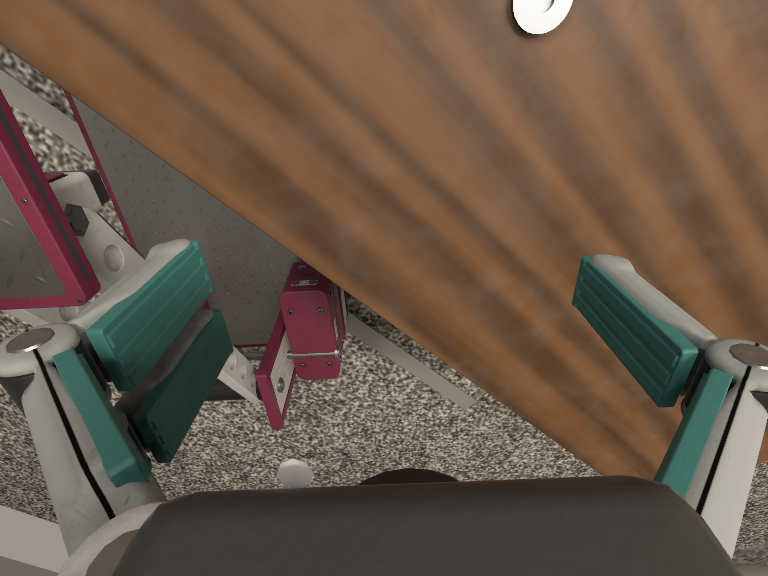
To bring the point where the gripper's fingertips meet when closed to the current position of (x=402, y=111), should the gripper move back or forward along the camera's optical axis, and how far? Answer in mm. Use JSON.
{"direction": "forward", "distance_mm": 172}

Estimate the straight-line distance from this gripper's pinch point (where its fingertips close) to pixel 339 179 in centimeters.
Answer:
22.4

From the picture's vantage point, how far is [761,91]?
0.299 meters

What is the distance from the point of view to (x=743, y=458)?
0.221ft

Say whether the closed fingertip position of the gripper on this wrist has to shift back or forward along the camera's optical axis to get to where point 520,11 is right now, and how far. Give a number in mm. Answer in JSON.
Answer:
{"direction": "forward", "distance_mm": 134}

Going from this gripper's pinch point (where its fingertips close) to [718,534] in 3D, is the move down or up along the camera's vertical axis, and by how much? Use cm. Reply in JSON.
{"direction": "down", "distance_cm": 3.5}

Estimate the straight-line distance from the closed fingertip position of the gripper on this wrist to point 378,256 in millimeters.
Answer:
241

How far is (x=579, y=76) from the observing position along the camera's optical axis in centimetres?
29.3

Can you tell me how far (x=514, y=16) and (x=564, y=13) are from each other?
34mm

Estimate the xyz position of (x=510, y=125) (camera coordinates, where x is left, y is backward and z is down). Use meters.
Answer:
(-0.100, -0.311, -0.129)

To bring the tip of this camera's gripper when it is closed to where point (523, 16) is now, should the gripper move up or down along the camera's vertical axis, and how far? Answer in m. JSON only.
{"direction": "up", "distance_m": 0.186}

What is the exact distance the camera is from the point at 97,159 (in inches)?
36.16

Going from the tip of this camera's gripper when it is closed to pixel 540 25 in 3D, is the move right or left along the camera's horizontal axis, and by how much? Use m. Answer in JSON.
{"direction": "right", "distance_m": 0.104}

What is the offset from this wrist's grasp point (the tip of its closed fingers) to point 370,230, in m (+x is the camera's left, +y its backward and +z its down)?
(0.016, -0.225, -0.053)

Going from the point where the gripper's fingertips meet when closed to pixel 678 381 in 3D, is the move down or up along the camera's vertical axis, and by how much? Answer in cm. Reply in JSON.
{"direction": "down", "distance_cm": 2.1}

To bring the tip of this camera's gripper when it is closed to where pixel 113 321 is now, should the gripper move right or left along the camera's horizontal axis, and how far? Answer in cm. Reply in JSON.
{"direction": "left", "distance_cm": 6.3}

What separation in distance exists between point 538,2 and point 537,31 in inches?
0.70

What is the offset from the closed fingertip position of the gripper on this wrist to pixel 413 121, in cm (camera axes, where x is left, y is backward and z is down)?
(-1.9, -17.6, -13.1)

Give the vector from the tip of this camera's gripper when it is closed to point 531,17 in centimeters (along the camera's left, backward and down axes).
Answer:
(-9.7, -13.6, -18.5)

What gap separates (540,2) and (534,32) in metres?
0.019
